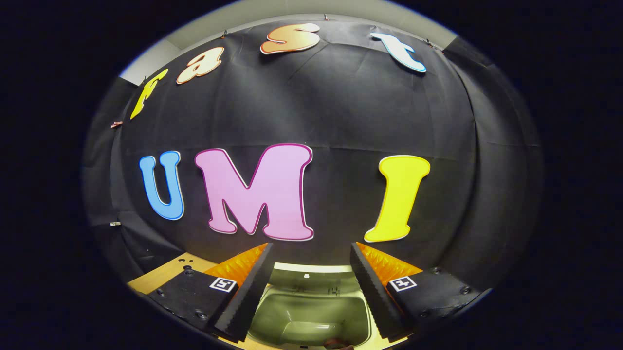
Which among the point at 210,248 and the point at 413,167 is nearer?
the point at 413,167

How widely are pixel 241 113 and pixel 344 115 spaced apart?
0.264 metres

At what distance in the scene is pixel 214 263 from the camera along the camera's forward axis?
1.954 ft

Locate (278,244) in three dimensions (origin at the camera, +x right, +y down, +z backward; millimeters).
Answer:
(-103, 223, -431)

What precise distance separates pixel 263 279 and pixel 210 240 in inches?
21.28

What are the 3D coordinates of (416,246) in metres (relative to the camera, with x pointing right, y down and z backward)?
(0.372, 0.268, -0.411)

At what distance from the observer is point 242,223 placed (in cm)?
41.4

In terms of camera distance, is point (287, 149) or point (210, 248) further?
point (210, 248)

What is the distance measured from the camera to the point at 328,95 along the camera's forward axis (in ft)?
1.081

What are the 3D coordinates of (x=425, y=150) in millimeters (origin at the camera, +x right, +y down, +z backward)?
(310, -91, -336)

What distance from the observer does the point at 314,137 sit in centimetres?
35.0

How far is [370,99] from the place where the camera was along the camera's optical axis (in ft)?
1.064

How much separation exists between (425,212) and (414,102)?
1.214 feet

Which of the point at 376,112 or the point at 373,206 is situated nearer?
the point at 376,112

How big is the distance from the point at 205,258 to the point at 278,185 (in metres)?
0.646

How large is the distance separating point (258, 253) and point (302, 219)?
0.937 feet

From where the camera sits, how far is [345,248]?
42.3cm

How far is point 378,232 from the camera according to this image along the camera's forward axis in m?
0.400

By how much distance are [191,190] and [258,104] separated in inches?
14.53

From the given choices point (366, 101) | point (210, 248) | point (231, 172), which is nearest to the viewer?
point (366, 101)

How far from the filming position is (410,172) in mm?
349

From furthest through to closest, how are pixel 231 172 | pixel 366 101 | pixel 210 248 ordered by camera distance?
pixel 210 248
pixel 231 172
pixel 366 101

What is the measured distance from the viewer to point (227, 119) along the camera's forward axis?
13.76 inches
